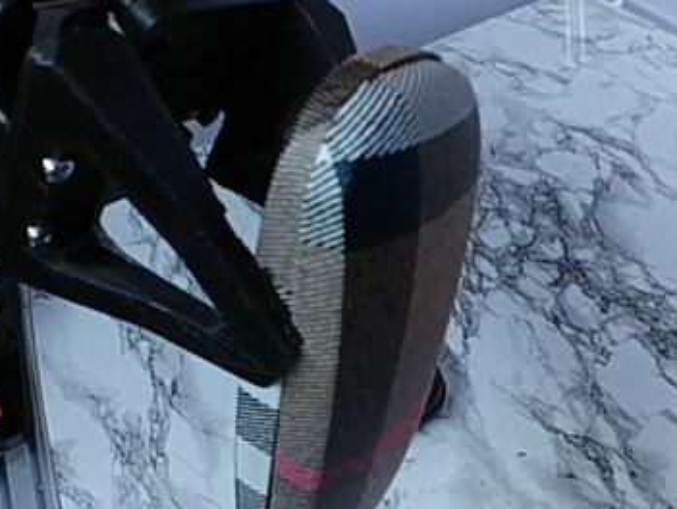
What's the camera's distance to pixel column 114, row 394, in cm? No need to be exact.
roughly 46 cm
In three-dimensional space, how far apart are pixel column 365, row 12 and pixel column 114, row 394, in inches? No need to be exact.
roughly 19 in
